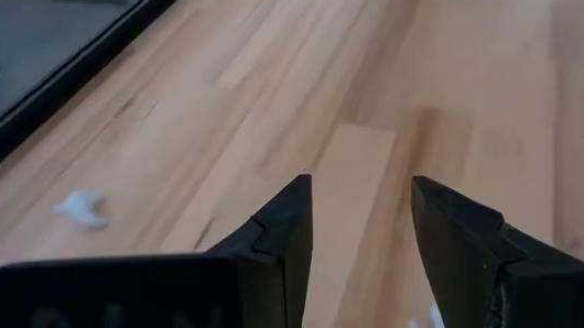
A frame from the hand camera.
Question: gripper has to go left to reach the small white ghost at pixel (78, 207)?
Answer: Yes

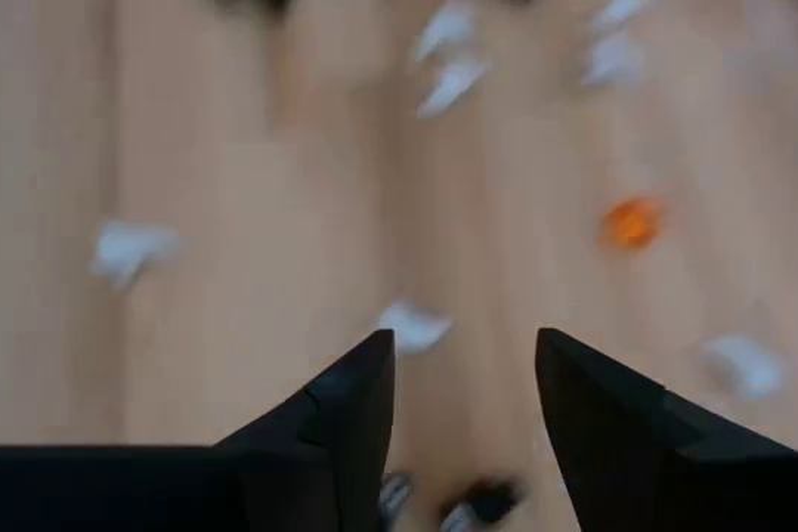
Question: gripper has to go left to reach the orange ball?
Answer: No

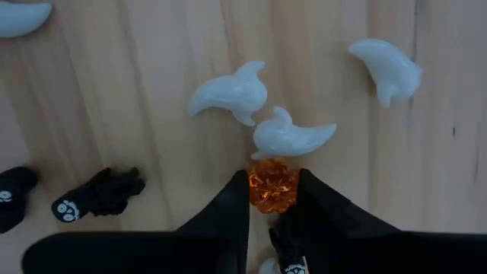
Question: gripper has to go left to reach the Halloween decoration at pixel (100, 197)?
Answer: Yes

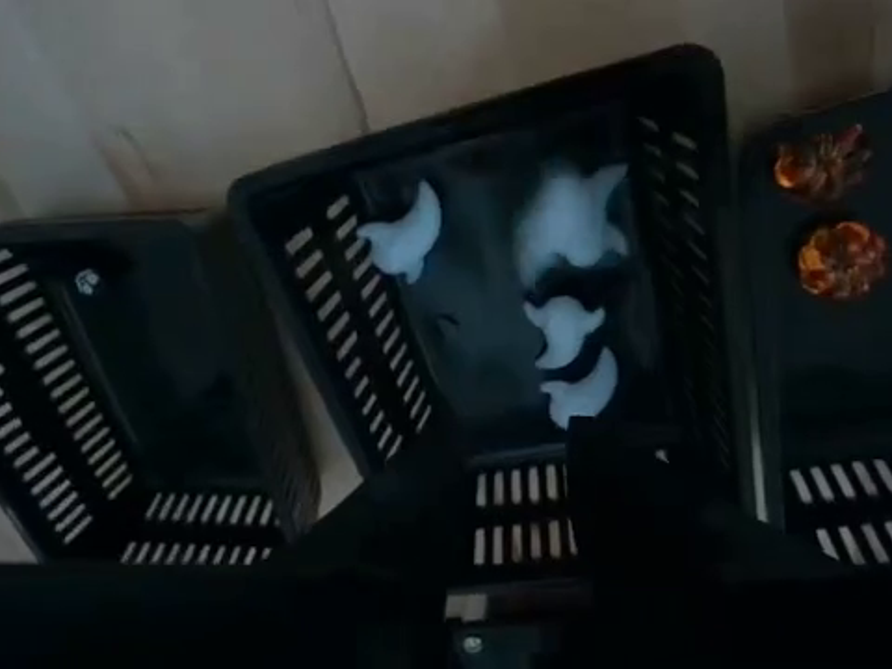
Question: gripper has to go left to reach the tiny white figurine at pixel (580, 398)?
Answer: No

